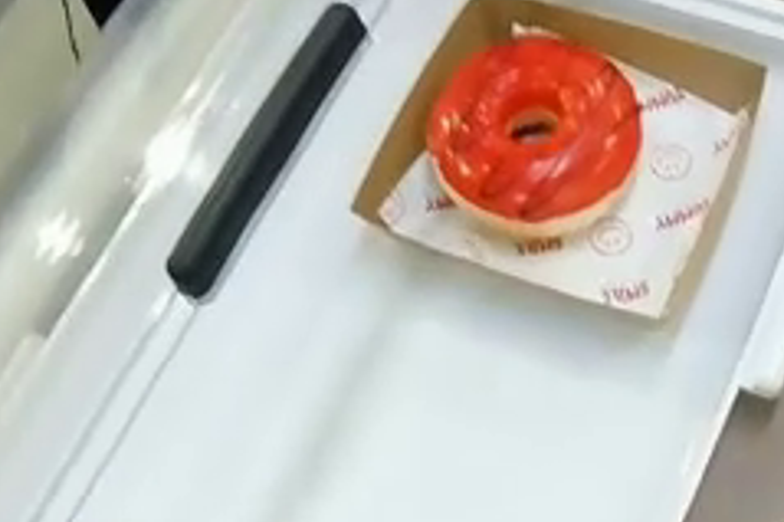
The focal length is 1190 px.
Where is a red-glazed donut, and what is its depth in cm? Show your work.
Location: (533, 123)
Endpoints: (428, 134), (641, 134)
Span in pixels = 641 - 428 = 213 px
Real span ≈ 9.0 cm
Distance from the camera = focal length * real span / span in pixels = 1190 * 9.0 / 213 = 50.3 cm
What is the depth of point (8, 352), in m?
0.329
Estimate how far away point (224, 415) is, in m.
0.493
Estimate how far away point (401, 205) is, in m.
0.516
